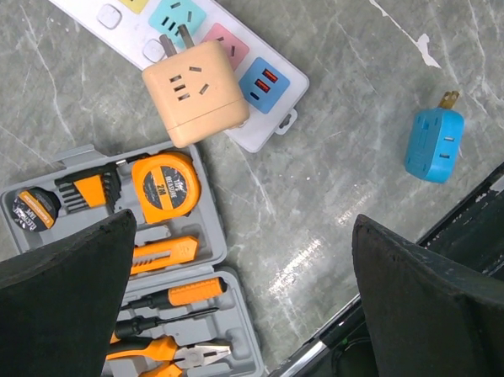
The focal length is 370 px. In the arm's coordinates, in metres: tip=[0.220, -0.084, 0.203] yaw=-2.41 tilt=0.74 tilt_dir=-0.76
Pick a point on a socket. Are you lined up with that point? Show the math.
Socket: pixel (176, 13)
Going straight down, the gripper lands at: (268, 165)
Gap right in the picture ≈ -0.070 m
Gap up in the picture ≈ 0.124 m
Picture right, in the arm's axes = (cos(yaw), sin(yaw)) = (cos(-2.41), sin(-2.41)) = (-0.744, -0.668)
Picture up, in the arm's axes = (-sin(yaw), cos(yaw)) = (0.668, -0.744)
Move = gap right × picture right + gap up × picture up = -0.070 × (-0.744, -0.668) + 0.124 × (0.668, -0.744) = (0.135, -0.045) m
New position = tip + move = (0.220, -0.084) + (0.135, -0.045) = (0.355, -0.129) m
Length of the move = √(0.135² + (-0.045)²) = 0.142 m
Lined up (within 0.02 m)? 0.142 ≥ 0.02, so no
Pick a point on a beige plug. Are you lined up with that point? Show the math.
Beige plug: pixel (191, 82)
Going straight down, the gripper lands at: (268, 165)
Gap right in the picture ≈ -0.045 m
Gap up in the picture ≈ 0.065 m
Picture right, in the arm's axes = (cos(yaw), sin(yaw)) = (cos(-2.41), sin(-2.41)) = (-0.744, -0.668)
Picture up, in the arm's axes = (-sin(yaw), cos(yaw)) = (0.668, -0.744)
Move = gap right × picture right + gap up × picture up = -0.045 × (-0.744, -0.668) + 0.065 × (0.668, -0.744) = (0.077, -0.018) m
New position = tip + move = (0.220, -0.084) + (0.077, -0.018) = (0.297, -0.102) m
Length of the move = √(0.077² + (-0.018)²) = 0.079 m
Lined up (within 0.02 m)? 0.079 ≥ 0.02, so no
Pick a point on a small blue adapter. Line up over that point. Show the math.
Small blue adapter: pixel (436, 132)
Going straight down, the gripper lands at: (268, 165)
Gap right in the picture ≈ 0.128 m
Gap up in the picture ≈ 0.034 m
Picture right, in the arm's axes = (cos(yaw), sin(yaw)) = (cos(-2.41), sin(-2.41)) = (-0.744, -0.668)
Picture up, in the arm's axes = (-sin(yaw), cos(yaw)) = (0.668, -0.744)
Move = gap right × picture right + gap up × picture up = 0.128 × (-0.744, -0.668) + 0.034 × (0.668, -0.744) = (-0.073, -0.111) m
New position = tip + move = (0.220, -0.084) + (-0.073, -0.111) = (0.147, -0.195) m
Length of the move = √((-0.073)² + (-0.111)²) = 0.133 m
Lined up before the move (within 0.02 m)? 0.133 ≥ 0.02, so no
